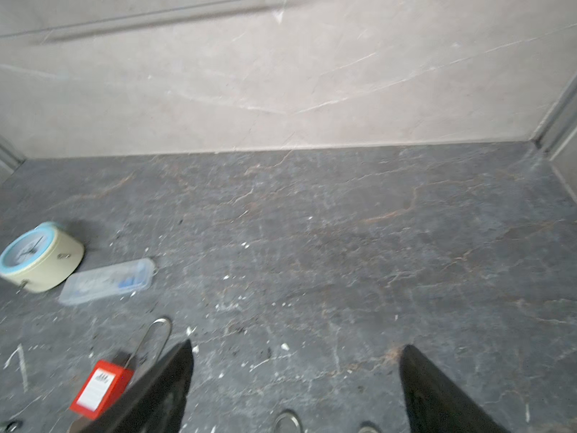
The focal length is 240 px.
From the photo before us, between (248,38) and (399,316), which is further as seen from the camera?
(248,38)

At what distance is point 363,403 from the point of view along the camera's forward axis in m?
0.245

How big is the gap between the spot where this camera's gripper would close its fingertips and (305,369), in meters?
0.208

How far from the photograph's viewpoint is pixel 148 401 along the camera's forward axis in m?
0.065

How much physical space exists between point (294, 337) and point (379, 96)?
38.0cm

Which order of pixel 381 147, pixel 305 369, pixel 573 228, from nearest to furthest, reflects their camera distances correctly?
pixel 305 369 < pixel 573 228 < pixel 381 147

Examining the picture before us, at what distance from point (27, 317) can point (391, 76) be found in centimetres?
64.9

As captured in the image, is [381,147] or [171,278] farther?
[381,147]

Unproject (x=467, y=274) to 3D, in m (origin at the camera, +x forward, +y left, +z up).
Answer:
(0.299, -0.225, -0.068)

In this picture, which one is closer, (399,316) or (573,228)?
(399,316)

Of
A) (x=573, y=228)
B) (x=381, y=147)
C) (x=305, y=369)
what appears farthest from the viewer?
(x=381, y=147)

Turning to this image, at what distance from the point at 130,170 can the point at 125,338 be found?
343 millimetres

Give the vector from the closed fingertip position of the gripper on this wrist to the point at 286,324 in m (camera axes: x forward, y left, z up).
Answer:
(0.207, 0.005, -0.074)

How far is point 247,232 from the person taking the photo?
391mm

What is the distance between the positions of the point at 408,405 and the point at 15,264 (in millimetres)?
510

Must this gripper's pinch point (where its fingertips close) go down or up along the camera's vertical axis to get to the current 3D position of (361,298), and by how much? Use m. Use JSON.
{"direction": "down", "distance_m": 0.047}

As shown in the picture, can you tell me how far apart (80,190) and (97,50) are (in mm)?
258

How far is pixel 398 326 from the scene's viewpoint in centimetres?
27.9

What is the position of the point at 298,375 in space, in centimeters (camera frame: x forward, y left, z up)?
(26.8, -1.2, -16.3)

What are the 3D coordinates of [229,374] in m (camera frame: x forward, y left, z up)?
(0.280, 0.066, -0.168)

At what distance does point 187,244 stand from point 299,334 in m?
0.222

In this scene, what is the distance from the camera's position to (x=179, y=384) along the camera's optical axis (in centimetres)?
7.7

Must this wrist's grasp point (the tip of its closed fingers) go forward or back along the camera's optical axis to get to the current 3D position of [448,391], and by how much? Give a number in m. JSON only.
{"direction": "back", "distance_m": 0.029}

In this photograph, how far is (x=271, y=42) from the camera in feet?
1.250

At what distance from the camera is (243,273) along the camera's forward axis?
13.81 inches

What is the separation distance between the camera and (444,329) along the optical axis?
26.9cm

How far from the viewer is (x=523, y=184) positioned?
0.359m
